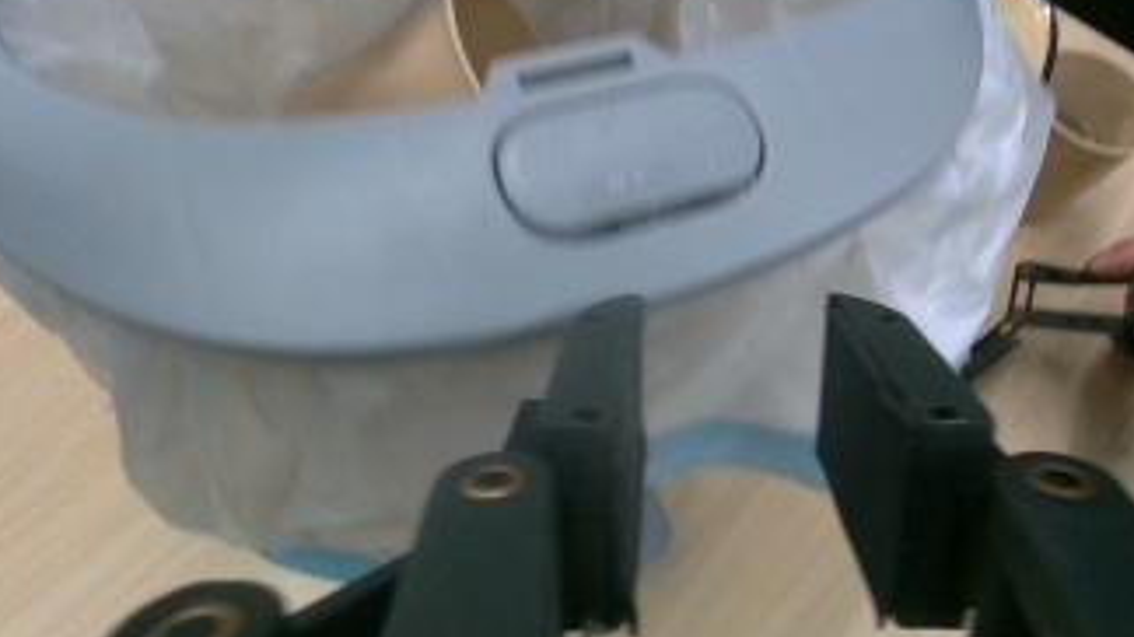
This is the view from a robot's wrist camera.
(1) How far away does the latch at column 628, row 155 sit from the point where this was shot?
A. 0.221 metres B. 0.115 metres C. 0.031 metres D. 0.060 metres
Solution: B
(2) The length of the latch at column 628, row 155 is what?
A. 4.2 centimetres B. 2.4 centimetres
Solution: A
